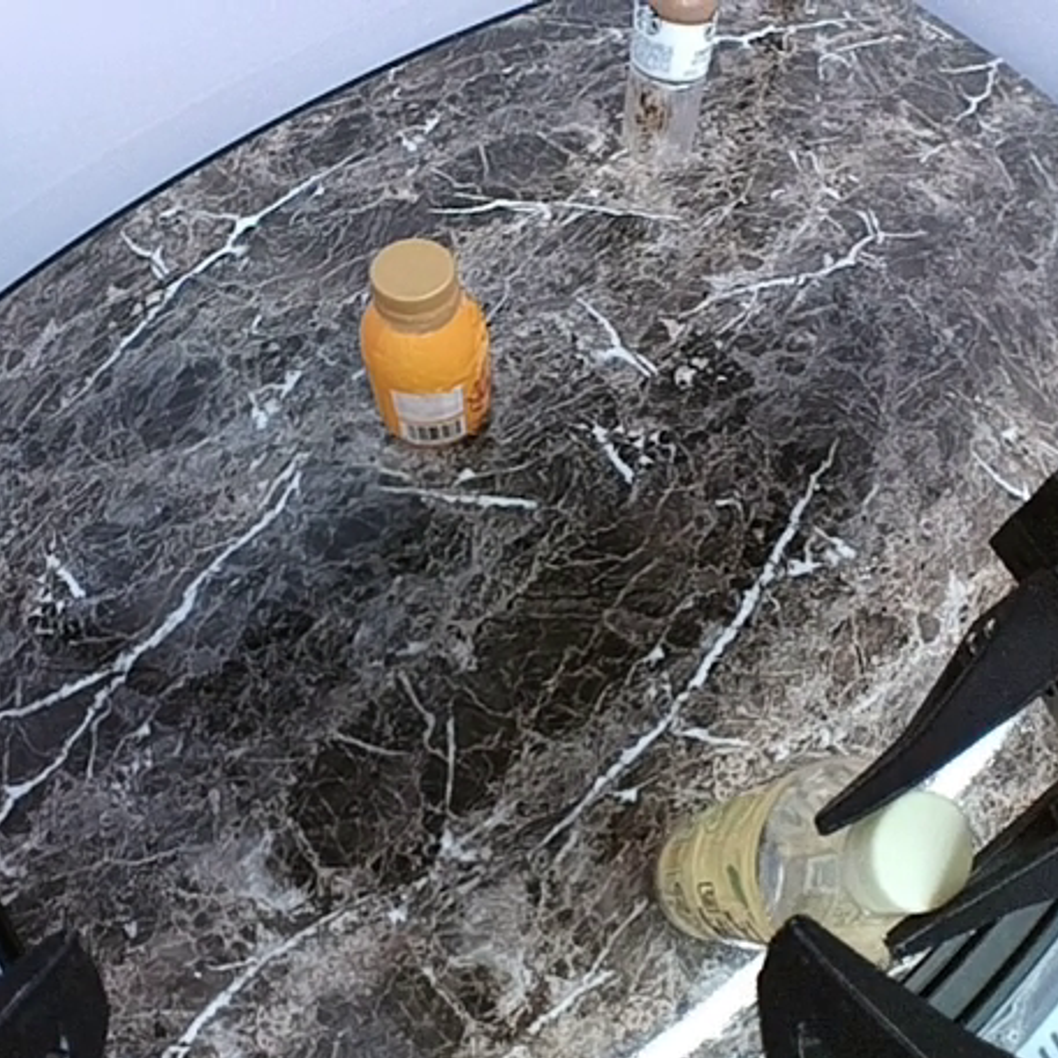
> How wide should I open the fingers to get around the squat orange juice bottle in m?
Approximately 0.061 m.
